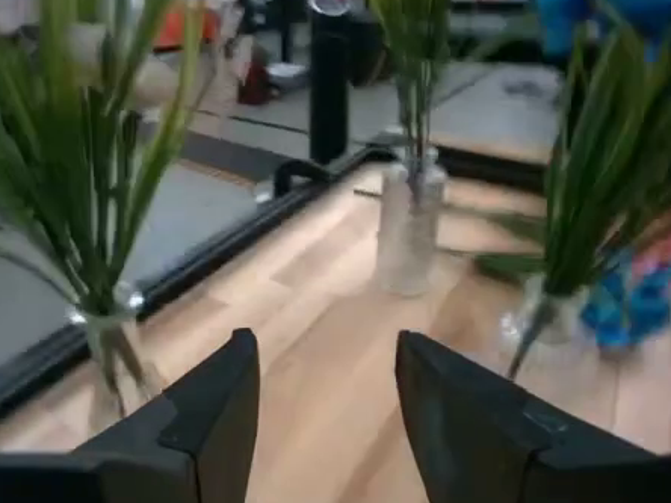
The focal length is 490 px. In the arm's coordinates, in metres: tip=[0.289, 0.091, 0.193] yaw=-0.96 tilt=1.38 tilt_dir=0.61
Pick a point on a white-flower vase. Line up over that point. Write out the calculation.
White-flower vase: at (112, 360)
Going straight down, the gripper lands: below the image
Offset right in the image ≈ -0.095 m
Offset up in the image ≈ 0.097 m
Image right, in the arm's axes = (cos(yaw), sin(yaw)) = (cos(-0.96), sin(-0.96)) = (0.574, -0.819)
Image up, in the arm's axes = (-sin(yaw), cos(yaw)) = (0.819, 0.574)
Move = offset right × image right + offset up × image up = -0.095 × (0.574, -0.819) + 0.097 × (0.819, 0.574) = (0.025, 0.133) m
Goal = tip + move = (0.289, 0.091) + (0.025, 0.133) = (0.314, 0.224) m
Distance to move = √(0.025² + 0.133²) = 0.135 m
Lined up before the move (within 0.02 m)? 0.135 ≥ 0.02, so no
